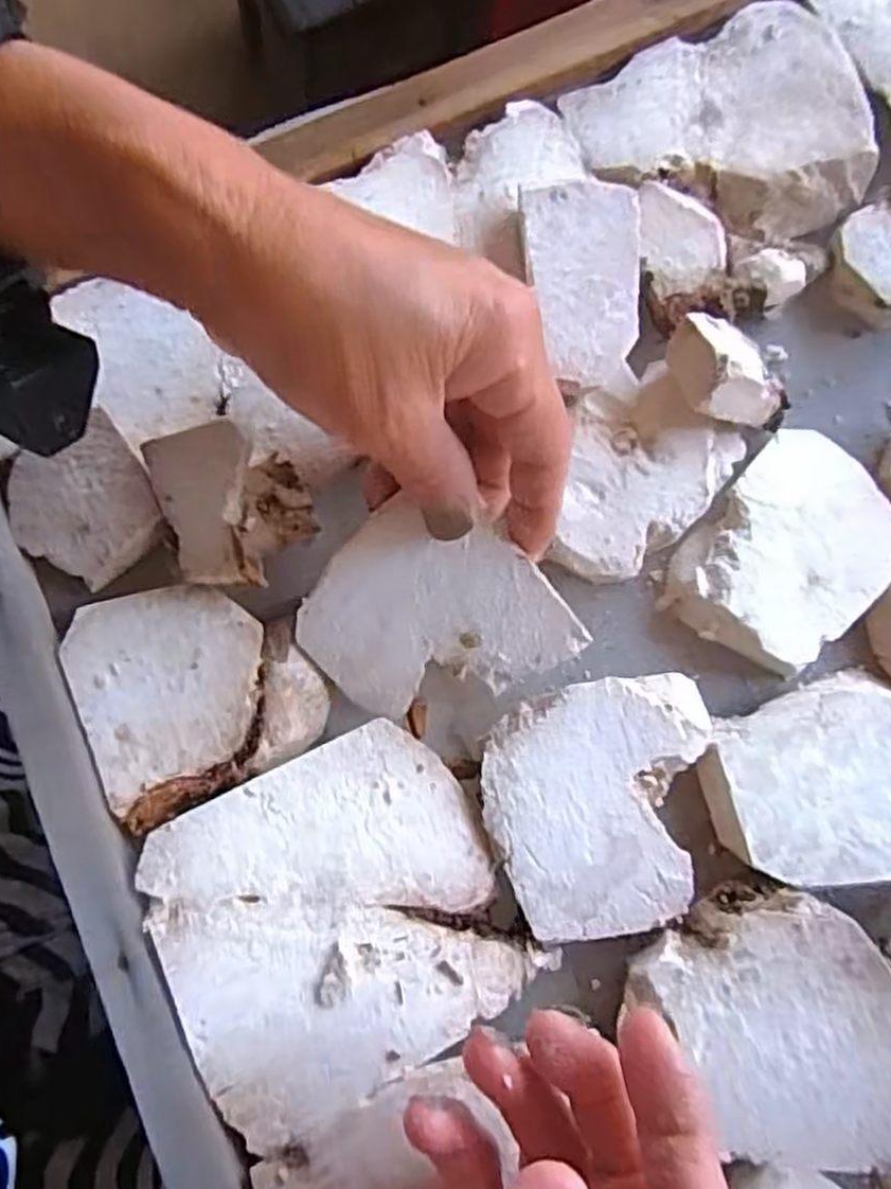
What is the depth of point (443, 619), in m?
0.27
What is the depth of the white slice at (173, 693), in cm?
27.6
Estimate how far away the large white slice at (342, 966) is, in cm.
25.6
